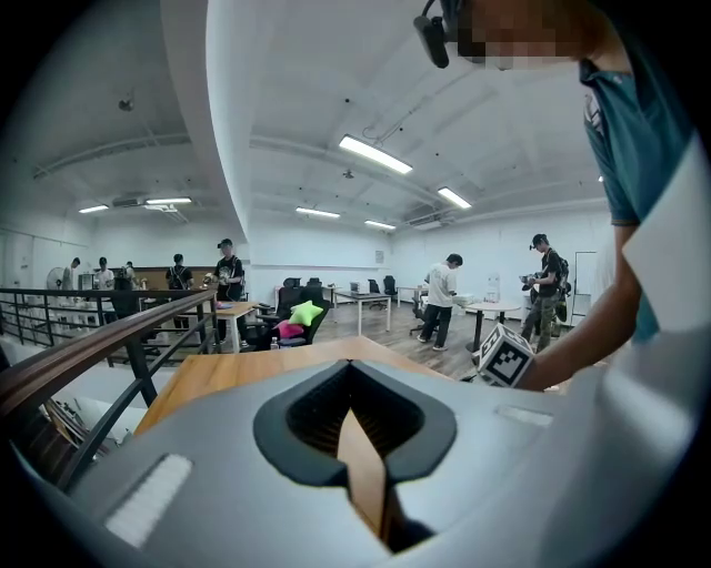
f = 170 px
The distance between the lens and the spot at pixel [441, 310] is 2.453 metres.
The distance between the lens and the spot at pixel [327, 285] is 6.031 metres.
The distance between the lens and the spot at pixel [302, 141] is 2.453 metres.
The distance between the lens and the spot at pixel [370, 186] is 4.050 metres.
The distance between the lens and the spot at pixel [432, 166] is 3.150 metres.
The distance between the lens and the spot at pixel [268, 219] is 4.859 metres.
